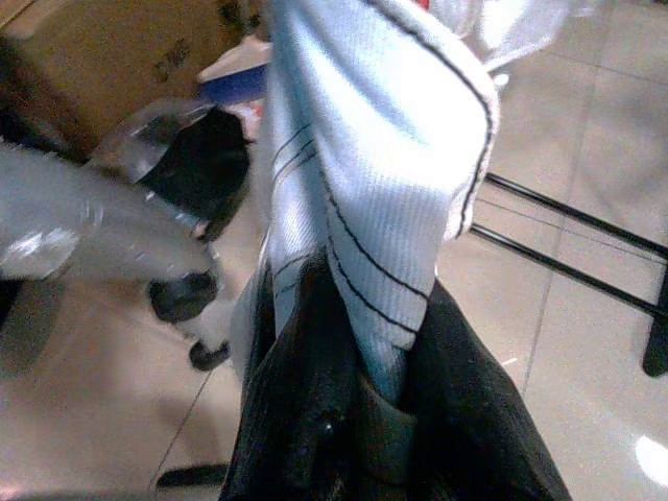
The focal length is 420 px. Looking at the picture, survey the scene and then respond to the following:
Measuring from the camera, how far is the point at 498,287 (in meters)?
0.846

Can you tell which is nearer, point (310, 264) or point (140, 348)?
point (310, 264)

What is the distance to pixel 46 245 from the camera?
0.336 meters

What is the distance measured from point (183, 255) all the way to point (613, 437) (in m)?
0.771

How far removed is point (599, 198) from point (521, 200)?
166mm

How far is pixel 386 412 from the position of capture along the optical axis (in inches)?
2.36

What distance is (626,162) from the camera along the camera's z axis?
94.2cm

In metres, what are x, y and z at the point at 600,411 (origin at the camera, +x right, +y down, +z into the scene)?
(0.471, 0.296, 0.744)

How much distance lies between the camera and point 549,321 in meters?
0.813

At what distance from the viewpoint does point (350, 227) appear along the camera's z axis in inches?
2.49

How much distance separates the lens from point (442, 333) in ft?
0.200

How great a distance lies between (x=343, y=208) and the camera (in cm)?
6.4

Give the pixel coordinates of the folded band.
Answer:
(365,210)

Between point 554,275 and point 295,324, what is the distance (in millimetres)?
906

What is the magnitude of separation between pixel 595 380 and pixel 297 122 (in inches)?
33.96

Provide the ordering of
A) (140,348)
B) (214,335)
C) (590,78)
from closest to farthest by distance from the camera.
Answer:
(214,335) → (140,348) → (590,78)

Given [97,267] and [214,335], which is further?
[214,335]

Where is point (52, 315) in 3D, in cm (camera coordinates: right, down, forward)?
(-59.9, 14.9, 88.0)
